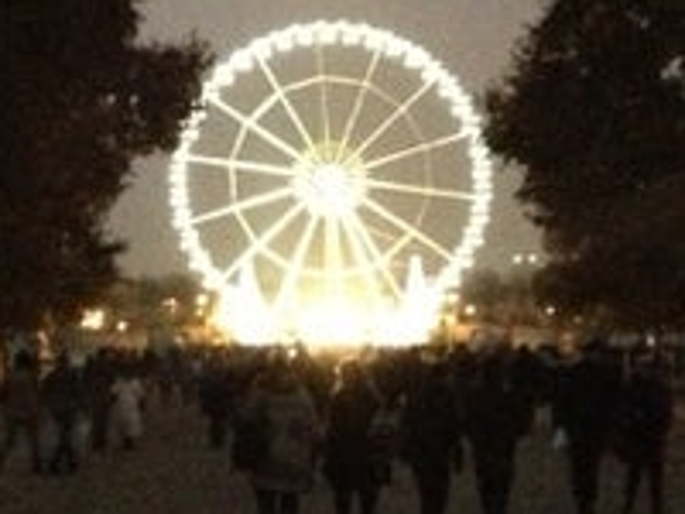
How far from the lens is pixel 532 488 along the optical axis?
1620 inches

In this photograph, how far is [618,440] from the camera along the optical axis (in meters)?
33.3

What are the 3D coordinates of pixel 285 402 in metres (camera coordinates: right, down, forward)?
(-0.42, 1.08, 24.79)

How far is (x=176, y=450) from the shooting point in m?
55.6

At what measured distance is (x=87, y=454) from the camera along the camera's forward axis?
52303mm

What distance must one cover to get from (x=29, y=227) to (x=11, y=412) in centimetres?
3309

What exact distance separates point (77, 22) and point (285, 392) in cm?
5414

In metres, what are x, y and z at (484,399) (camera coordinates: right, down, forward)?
(1.18, 1.18, 27.84)

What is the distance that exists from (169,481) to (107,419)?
1266 cm

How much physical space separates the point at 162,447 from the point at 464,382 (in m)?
26.4

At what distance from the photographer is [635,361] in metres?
33.8

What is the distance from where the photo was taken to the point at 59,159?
77.9 meters

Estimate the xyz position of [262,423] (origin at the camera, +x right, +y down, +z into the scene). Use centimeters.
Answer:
(-60, 123, 2475)

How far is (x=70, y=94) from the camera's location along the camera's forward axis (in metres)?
78.8

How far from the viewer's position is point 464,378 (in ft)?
105

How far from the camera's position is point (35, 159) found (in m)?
77.0

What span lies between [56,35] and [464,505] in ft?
141
